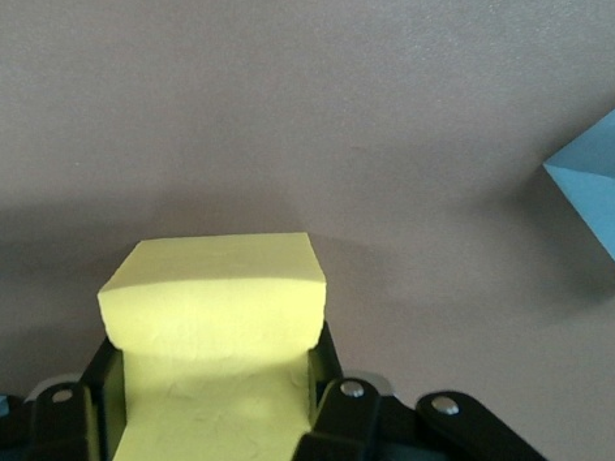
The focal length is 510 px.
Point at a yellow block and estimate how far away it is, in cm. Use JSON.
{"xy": [214, 318], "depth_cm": 13.0}
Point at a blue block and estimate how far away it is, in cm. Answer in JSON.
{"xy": [610, 171], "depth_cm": 14.9}
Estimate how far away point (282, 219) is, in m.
0.190
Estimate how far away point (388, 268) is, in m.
0.190
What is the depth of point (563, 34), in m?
0.180
